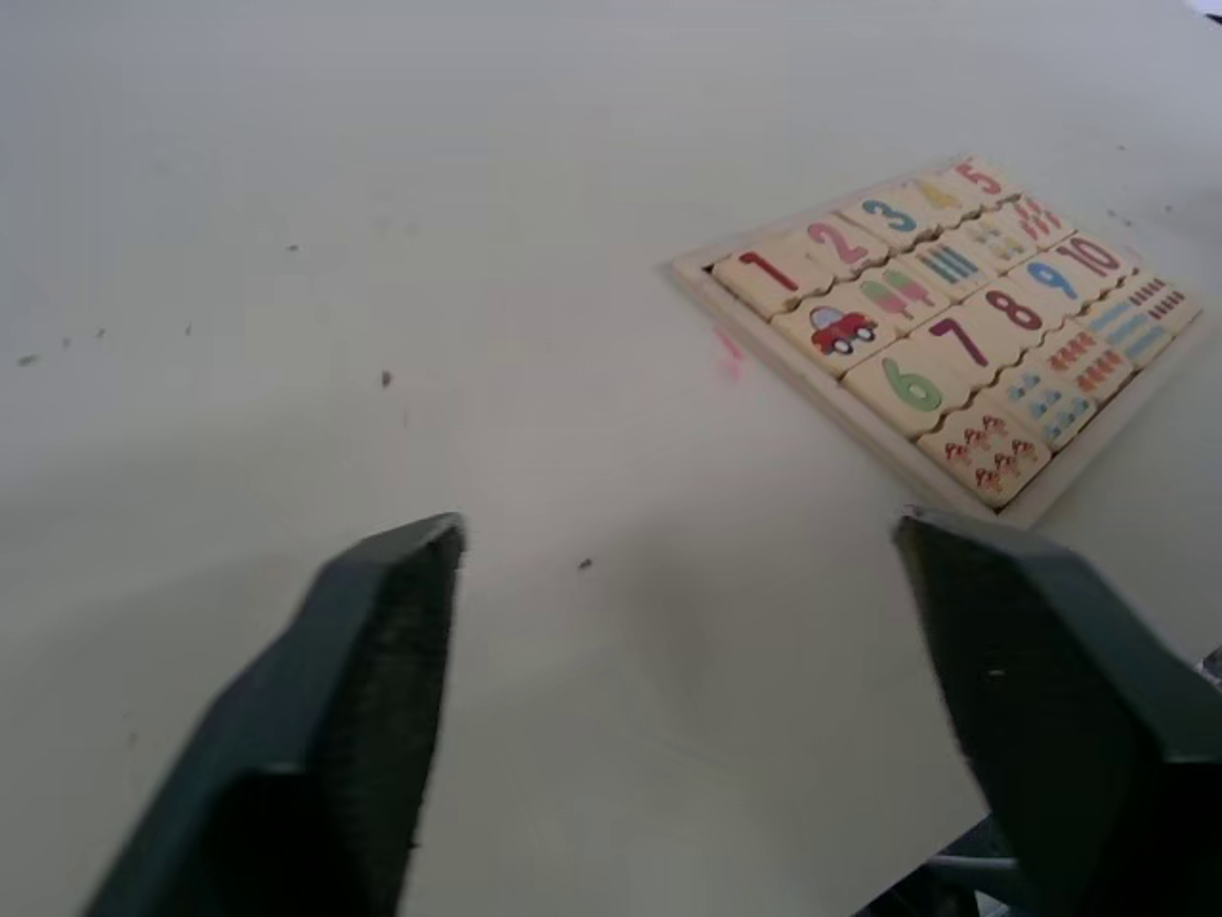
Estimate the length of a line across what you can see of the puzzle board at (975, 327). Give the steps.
Real span ≈ 12.4 cm
Endpoints: (825, 206), (1112, 437)
Span in the image = sqrt((1112 - 825)^2 + (437 - 206)^2) = 368 px
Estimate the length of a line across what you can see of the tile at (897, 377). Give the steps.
Real span ≈ 2.6 cm
Endpoints: (873, 356), (940, 415)
Span in the image = sqrt((940 - 873)^2 + (415 - 356)^2) = 89 px
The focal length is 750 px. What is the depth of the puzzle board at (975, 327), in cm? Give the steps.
Depth = focal length * real span / span in the image = 750 * 12.4 / 368 = 25.3 cm
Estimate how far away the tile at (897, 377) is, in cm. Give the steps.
Depth = focal length * real span / span in the image = 750 * 2.6 / 89 = 21.9 cm
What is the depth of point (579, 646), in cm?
14.5
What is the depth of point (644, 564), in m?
0.162
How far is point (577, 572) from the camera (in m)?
0.157
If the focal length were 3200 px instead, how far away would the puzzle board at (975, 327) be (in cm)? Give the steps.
Depth = focal length * real span / span in the image = 3200 * 12.4 / 368 = 107.8 cm
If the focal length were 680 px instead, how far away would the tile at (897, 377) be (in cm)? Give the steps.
Depth = focal length * real span / span in the image = 680 * 2.6 / 89 = 19.9 cm
